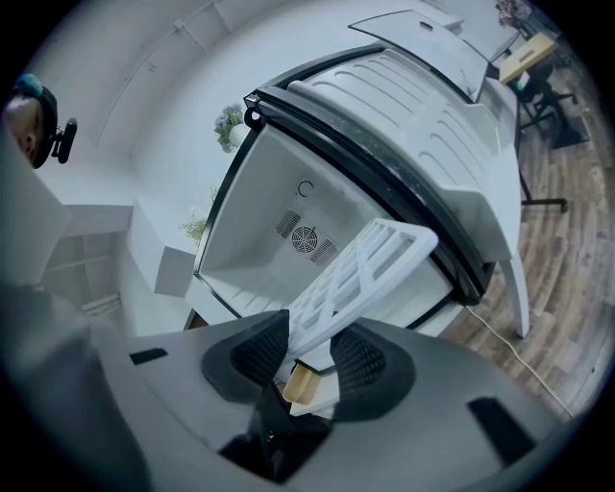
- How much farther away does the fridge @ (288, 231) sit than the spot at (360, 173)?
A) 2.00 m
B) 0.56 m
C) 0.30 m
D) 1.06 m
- C)
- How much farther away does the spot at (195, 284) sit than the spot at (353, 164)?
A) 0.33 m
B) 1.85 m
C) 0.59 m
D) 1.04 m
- C)
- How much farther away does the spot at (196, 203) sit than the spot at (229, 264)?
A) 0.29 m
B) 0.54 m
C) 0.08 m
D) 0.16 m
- A)
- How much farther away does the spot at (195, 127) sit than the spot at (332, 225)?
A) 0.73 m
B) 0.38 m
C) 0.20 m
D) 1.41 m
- C)
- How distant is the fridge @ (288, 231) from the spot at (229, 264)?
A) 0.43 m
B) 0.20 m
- B)
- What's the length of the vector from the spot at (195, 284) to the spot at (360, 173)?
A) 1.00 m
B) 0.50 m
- A)
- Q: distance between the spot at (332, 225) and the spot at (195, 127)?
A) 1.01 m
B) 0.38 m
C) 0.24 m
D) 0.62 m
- A)
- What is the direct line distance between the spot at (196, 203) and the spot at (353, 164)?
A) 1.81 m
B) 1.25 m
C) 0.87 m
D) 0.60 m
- C)
